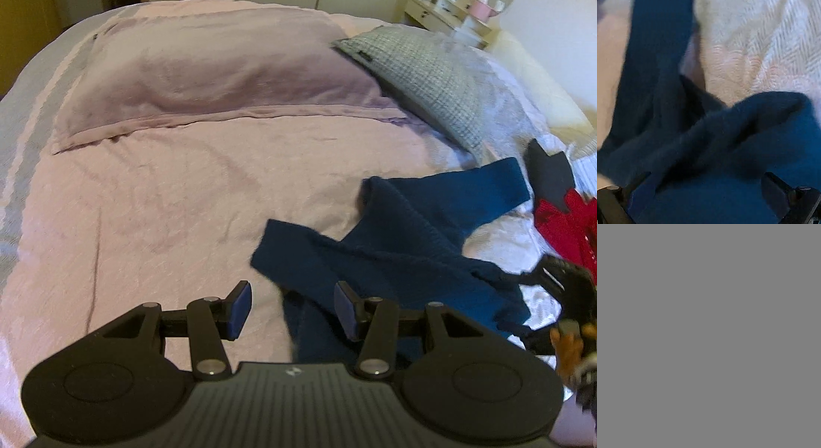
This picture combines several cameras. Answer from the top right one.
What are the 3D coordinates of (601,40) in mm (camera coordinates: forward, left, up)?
(422, 214, 144)

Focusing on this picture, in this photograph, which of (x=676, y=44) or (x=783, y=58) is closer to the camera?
(x=783, y=58)

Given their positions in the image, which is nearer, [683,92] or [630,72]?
[683,92]

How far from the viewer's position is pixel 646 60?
328 millimetres

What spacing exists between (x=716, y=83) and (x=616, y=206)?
199 millimetres

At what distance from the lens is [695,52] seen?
276 millimetres

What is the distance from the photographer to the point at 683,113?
27.4 centimetres

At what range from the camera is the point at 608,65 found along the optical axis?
0.409 meters

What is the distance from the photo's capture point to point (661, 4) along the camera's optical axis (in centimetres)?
30.2

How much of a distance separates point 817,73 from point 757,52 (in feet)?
0.208

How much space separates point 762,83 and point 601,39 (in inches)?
14.01

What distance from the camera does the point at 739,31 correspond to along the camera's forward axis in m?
0.233

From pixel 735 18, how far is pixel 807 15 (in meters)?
0.077

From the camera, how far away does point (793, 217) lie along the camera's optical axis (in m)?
0.070

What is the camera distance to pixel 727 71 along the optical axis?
0.815 ft

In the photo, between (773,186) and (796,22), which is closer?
(773,186)

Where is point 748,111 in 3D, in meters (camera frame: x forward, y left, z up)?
(0.188, -0.032, 0.000)

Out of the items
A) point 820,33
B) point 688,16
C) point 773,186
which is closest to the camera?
point 773,186

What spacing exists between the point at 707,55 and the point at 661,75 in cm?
7.1

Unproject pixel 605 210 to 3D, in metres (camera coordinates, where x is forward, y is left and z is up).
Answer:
(0.073, 0.037, -0.035)

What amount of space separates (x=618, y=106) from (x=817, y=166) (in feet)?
1.038

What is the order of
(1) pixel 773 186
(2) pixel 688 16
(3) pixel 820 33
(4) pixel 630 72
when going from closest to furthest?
(1) pixel 773 186 < (3) pixel 820 33 < (2) pixel 688 16 < (4) pixel 630 72

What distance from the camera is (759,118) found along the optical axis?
0.616ft
